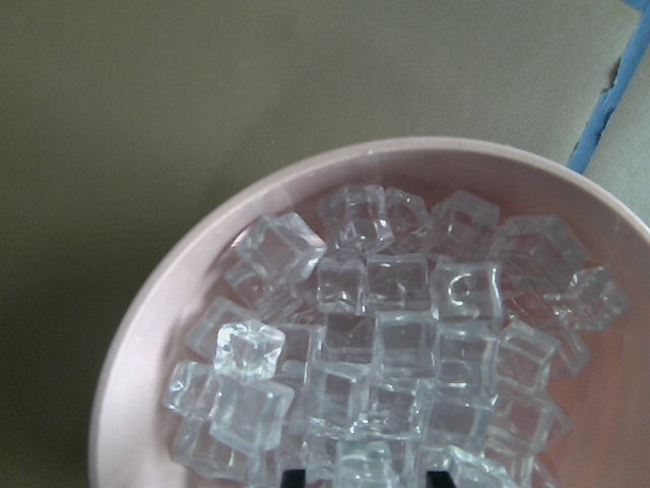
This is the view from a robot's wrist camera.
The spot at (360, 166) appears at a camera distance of 14.8 cm.
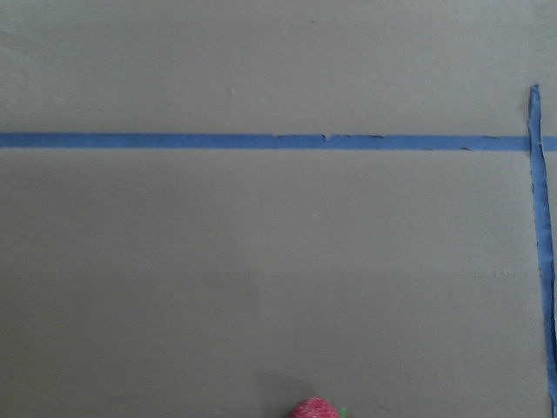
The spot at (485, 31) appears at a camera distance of 26.7 cm.
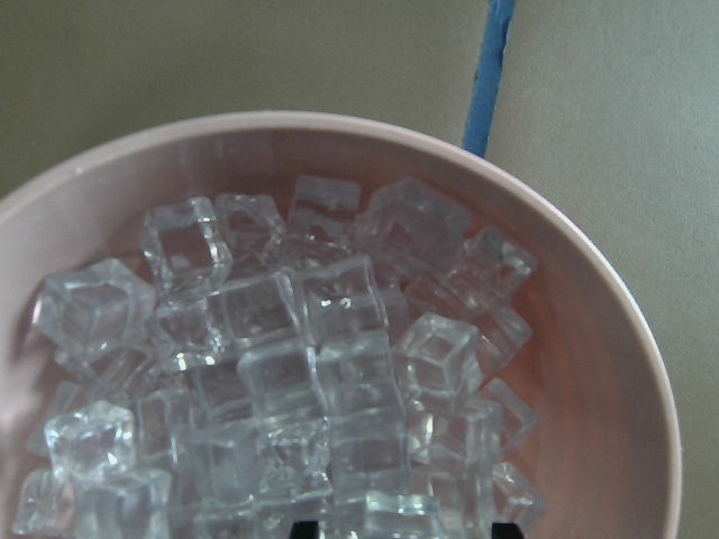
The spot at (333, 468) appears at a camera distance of 16.1 cm.
